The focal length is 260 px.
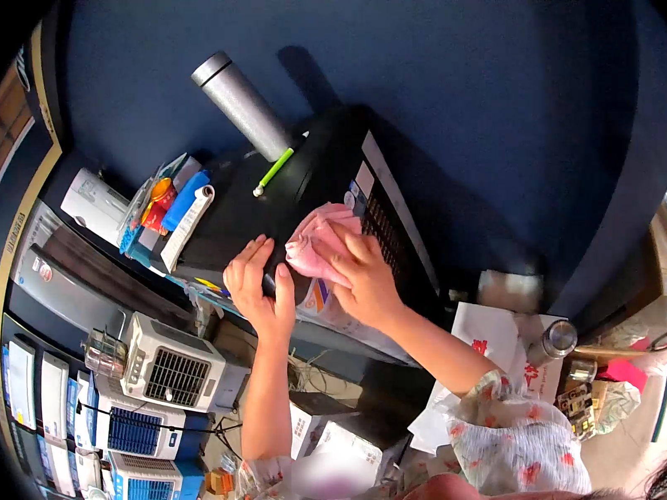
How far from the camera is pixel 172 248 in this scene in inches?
19.09

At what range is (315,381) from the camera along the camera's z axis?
1.545 meters

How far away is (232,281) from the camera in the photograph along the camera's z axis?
0.284 m

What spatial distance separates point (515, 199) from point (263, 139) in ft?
1.889

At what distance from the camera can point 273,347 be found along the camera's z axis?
28.9 centimetres

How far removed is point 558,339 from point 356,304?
429 mm

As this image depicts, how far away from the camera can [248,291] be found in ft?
0.885

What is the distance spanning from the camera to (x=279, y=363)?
0.951 ft

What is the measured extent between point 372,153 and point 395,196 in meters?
0.122

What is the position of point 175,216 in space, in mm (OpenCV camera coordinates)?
(-388, -84, 539)

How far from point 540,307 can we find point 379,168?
2.116ft

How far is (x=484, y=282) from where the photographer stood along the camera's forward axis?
0.756m

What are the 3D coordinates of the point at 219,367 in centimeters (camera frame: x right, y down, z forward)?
(-82.1, 81.0, 153.8)

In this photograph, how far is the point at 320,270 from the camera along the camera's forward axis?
288 mm

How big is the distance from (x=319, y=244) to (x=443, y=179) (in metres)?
0.390

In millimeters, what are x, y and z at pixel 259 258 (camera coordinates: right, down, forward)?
(-82, 9, 277)

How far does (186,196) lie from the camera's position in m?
0.551
